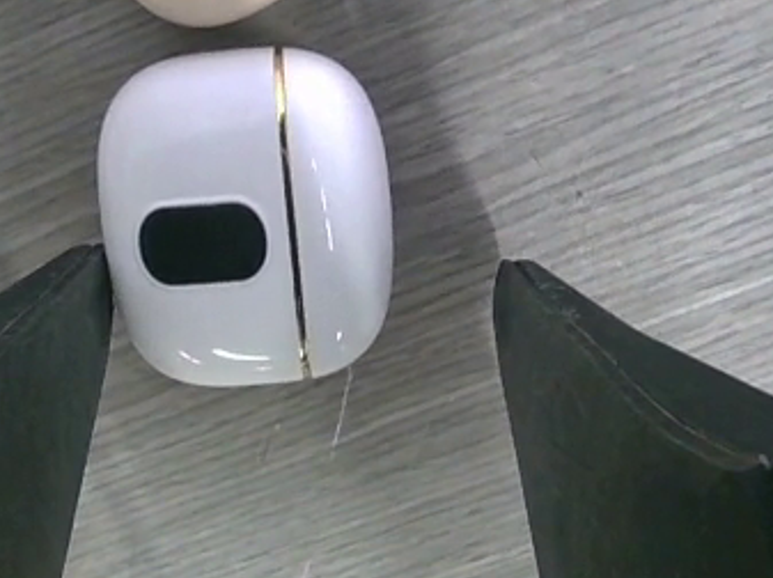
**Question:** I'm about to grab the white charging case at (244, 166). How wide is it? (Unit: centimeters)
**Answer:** Roughly 4.3cm

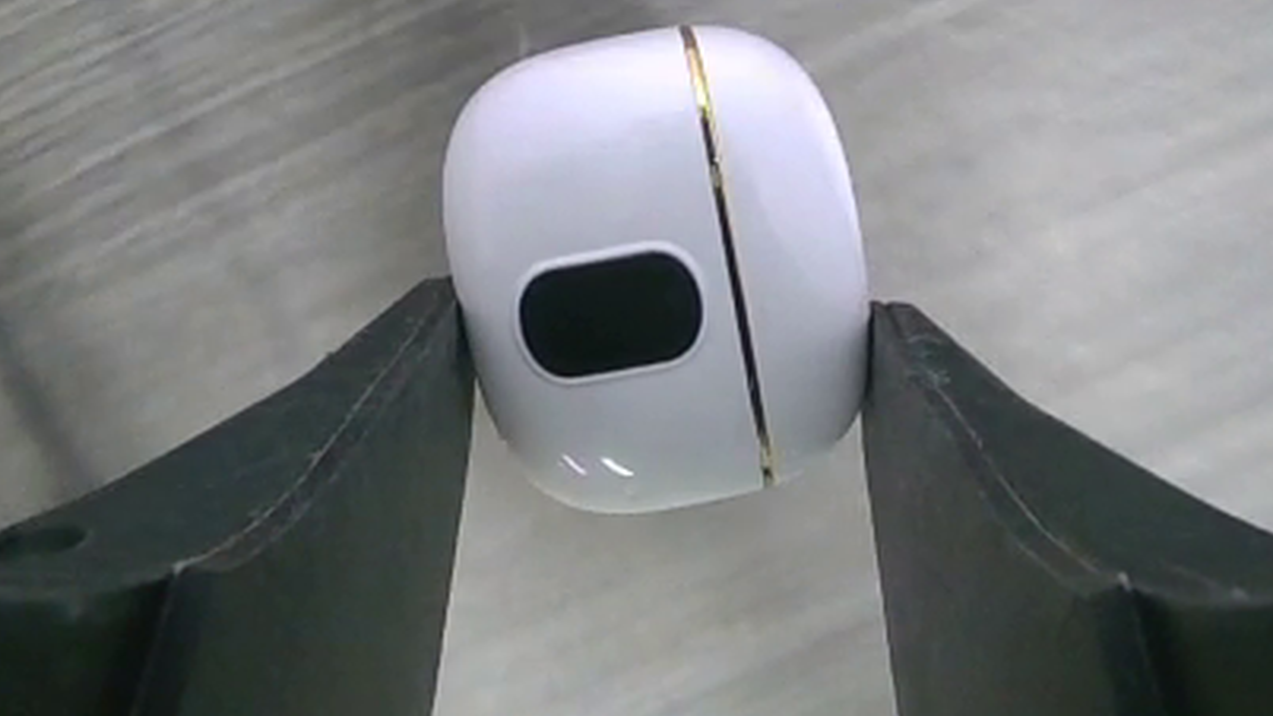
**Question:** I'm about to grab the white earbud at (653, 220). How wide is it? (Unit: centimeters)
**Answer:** Roughly 4.3cm

